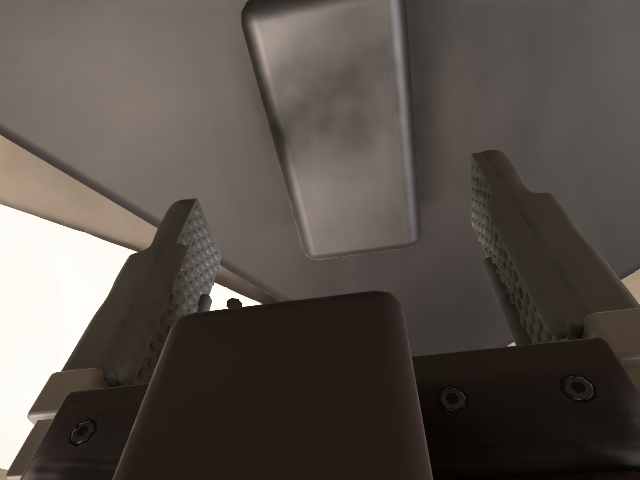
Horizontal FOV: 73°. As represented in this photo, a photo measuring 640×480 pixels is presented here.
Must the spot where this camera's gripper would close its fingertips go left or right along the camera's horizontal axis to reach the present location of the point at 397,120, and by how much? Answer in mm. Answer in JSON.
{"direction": "right", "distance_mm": 25}

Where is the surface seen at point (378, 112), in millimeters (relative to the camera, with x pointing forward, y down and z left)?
(170, -50, -23)

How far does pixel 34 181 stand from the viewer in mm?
274

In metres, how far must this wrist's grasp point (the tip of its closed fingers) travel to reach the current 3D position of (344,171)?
0.034

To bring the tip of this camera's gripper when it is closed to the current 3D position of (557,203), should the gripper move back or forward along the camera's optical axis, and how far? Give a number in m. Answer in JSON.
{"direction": "back", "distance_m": 0.045}

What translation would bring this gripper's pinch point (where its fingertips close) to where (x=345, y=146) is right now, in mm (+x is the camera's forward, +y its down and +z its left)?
(21, -27, -5)

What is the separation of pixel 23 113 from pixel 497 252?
0.729 feet

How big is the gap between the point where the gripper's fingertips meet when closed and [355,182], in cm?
3.5

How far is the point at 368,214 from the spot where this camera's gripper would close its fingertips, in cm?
4.4

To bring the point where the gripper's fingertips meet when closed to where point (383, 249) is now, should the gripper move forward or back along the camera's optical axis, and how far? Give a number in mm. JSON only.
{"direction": "forward", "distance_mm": 54}

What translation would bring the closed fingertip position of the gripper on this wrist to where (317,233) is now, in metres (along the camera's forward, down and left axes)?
(0.048, 0.008, 0.007)

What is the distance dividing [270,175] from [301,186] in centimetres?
4.2

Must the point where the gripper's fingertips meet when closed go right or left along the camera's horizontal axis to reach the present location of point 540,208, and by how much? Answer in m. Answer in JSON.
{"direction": "right", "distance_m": 0.051}

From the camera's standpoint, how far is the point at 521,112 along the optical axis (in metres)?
0.204

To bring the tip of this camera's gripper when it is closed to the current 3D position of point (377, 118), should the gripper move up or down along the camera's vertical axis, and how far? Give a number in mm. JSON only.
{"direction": "up", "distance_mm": 37}

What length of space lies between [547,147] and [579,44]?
0.047 metres

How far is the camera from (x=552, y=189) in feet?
0.747

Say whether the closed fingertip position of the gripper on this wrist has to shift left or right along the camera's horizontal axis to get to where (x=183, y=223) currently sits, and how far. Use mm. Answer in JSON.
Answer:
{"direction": "left", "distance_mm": 50}

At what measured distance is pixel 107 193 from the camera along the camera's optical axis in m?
0.238

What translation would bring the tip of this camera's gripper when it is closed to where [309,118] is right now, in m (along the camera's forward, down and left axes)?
(0.014, -0.037, 0.010)
